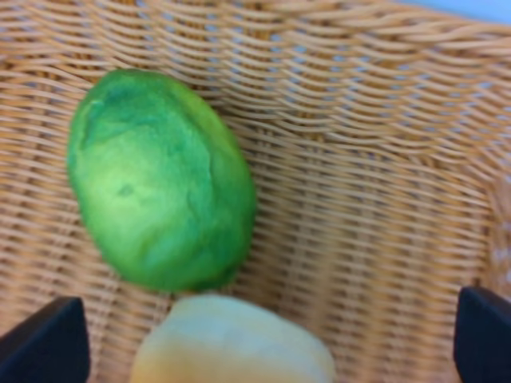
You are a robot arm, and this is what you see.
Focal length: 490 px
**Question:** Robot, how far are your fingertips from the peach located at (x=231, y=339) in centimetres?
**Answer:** Approximately 4.2 cm

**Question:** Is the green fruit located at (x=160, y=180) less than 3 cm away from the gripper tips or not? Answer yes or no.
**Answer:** No

